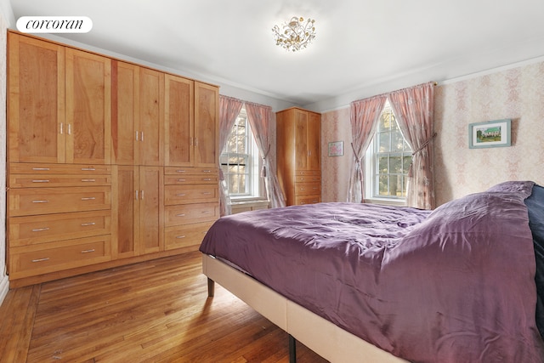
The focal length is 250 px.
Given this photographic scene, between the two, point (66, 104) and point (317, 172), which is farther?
point (317, 172)

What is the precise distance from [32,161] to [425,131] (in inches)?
188

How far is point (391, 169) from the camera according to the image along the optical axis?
170 inches

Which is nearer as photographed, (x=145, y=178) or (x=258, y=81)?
(x=145, y=178)

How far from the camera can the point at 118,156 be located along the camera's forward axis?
289 cm

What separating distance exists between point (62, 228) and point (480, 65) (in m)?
5.35

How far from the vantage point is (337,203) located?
9.90 feet

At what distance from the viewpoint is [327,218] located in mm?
2051

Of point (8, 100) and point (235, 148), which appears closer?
point (8, 100)

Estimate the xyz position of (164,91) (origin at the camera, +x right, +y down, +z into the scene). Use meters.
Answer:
(-1.38, -1.16, 3.22)

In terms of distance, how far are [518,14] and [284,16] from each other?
2.34m

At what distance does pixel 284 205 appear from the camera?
4.84 meters

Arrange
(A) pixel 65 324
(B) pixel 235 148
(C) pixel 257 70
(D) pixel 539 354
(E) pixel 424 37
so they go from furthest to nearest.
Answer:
(B) pixel 235 148 → (C) pixel 257 70 → (E) pixel 424 37 → (A) pixel 65 324 → (D) pixel 539 354

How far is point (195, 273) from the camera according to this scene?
8.93 feet

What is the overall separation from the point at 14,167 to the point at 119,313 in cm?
170

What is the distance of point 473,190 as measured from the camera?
3.40 meters

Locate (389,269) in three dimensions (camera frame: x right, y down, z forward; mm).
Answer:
(449, 337, 953)

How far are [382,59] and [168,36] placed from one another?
9.13 ft

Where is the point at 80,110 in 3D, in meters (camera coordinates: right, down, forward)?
(-2.04, -0.76, 2.66)

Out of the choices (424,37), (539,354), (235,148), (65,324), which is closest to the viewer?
(539,354)

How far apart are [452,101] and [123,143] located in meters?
4.40

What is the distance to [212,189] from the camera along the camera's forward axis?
367 cm

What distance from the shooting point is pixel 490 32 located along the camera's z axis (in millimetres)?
2820
